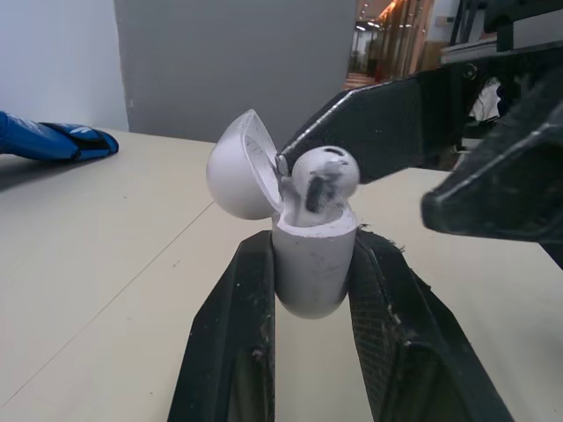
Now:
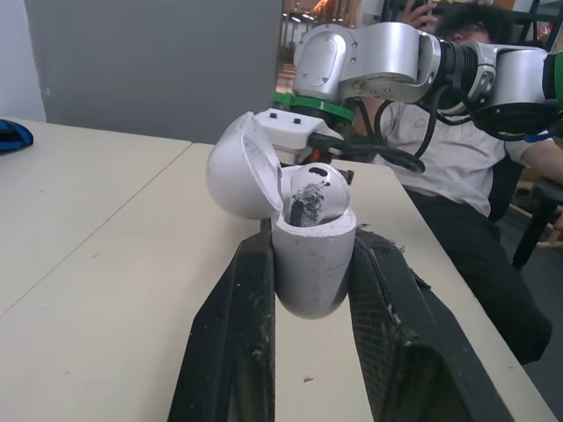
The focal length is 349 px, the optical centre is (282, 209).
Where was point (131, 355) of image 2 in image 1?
hidden
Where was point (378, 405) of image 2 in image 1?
on the gripper
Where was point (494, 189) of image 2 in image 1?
out of view
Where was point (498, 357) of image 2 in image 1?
out of view
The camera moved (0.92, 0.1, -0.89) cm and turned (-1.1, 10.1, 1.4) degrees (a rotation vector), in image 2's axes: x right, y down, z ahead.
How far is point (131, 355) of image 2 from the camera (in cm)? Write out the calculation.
Match in image 1: hidden, so can't triangulate
Depth by eye ≈ 23.0 cm
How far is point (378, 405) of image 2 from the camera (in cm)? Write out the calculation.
Match in image 1: it moves with the camera, so can't triangulate
Depth by eye ≈ 6.9 cm
